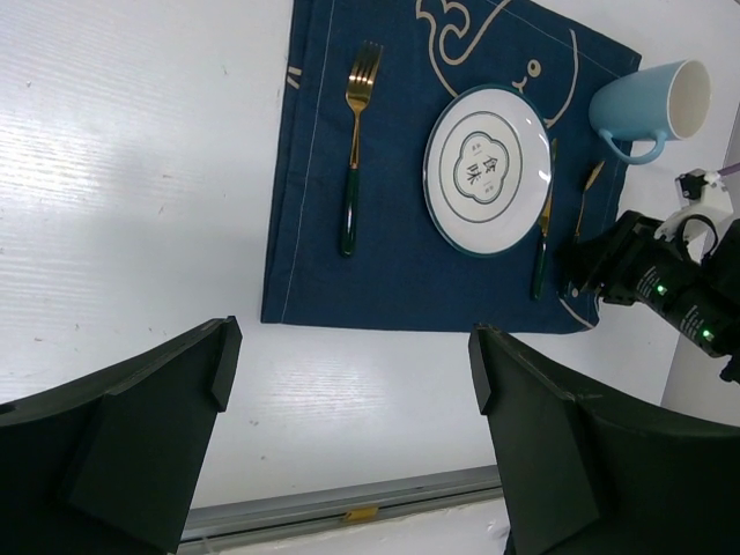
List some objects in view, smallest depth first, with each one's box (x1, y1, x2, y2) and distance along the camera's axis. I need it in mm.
gold fork: [340, 42, 383, 257], 409 mm
light blue mug: [590, 60, 711, 164], 469 mm
dark blue placemat: [261, 0, 641, 333], 473 mm
white plate: [423, 86, 552, 256], 497 mm

